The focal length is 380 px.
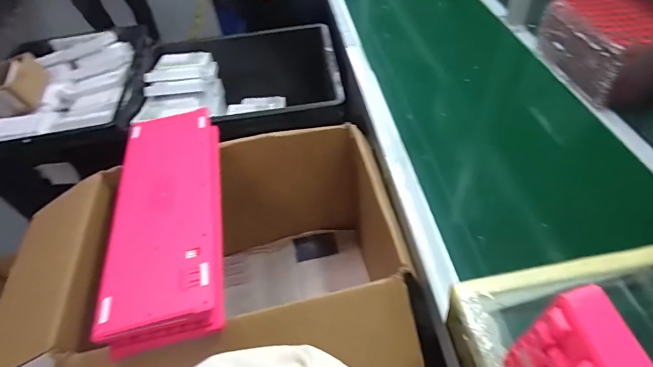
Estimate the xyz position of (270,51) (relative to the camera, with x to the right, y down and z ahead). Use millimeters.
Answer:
(-186, -442, 1274)

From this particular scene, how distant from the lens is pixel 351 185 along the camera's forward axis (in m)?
0.92

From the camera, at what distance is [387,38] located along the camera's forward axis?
8.324ft

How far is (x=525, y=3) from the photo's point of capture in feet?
3.14

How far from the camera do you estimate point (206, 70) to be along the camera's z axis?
1.16 meters

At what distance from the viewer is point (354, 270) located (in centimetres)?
97.4

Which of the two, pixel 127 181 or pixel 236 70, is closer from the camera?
pixel 127 181

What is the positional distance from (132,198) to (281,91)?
0.84 m

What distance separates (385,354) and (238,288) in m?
0.55

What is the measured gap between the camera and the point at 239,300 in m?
0.94

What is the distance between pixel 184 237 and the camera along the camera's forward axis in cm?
54.7

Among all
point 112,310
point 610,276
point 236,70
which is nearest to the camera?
point 610,276

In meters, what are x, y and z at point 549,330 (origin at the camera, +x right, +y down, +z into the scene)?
(0.171, 0.113, 0.285)

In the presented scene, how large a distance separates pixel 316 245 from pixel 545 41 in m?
0.75

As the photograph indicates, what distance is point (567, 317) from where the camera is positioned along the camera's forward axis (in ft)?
0.90

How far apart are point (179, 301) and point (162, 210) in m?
0.17

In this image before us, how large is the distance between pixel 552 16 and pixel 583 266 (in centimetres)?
64.5

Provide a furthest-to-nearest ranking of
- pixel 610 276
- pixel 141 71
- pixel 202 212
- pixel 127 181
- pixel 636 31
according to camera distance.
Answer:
pixel 141 71 → pixel 636 31 → pixel 127 181 → pixel 202 212 → pixel 610 276

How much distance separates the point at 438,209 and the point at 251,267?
1.891ft

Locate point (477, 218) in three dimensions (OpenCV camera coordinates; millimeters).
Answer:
(537, 125, 1330)

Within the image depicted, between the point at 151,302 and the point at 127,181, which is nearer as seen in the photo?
the point at 151,302

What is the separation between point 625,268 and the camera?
43.1 cm

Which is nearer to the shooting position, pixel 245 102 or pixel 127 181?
pixel 127 181
